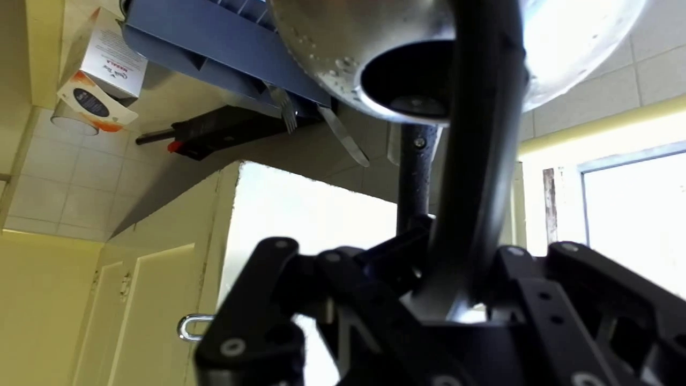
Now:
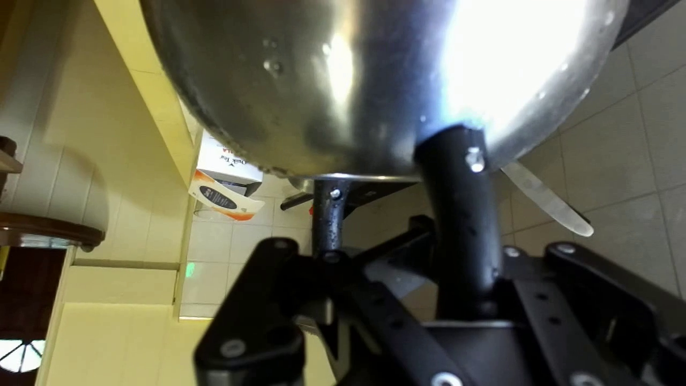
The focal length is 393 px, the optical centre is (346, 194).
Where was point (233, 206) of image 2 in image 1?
[105, 113]
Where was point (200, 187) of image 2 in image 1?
[75, 90]
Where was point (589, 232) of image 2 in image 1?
[367, 164]
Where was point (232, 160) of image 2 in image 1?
[114, 71]
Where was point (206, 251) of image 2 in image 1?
[45, 167]
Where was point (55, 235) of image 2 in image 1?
out of view
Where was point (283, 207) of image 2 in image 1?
[138, 141]
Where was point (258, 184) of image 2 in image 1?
[133, 100]
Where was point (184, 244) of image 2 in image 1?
[19, 156]
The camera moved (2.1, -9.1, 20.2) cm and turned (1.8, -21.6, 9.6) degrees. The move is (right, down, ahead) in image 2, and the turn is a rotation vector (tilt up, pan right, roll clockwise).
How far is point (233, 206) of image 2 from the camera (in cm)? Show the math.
Same point in image 1: (105, 113)
Lens distortion: small
Corrected for the turn = (105, 113) rotated by (-1.8, 21.6, -9.6) degrees = (270, 160)
Parallax in y = 160 − 206 = -46 px
Pixels from centre = 160 − 194 = -34 px
Depth = (focal length × move down − pixels from centre × move ahead) / parallax = (393 × (-9.1) − (-34) × 20.2) / (-46) = (-3576.3 − (-686.8)) / (-46) = -2889.5 / (-46) = 62.8 cm
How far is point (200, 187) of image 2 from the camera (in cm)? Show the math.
Same point in image 1: (75, 90)
Lens distortion: small
Corrected for the turn = (75, 90) rotated by (-1.8, 21.6, -9.6) degrees = (246, 146)
Parallax in x = 246 − 200 = 46 px
Pixels from centre = 246 − 346 = -100 px
Depth = (focal length × move right − pixels from centre × move ahead) / parallax = (393 × 2.1 − (-100) × 20.2) / 46 = (825.3 − (-2020)) / 46 = 2845.3 / 46 = 61.9 cm
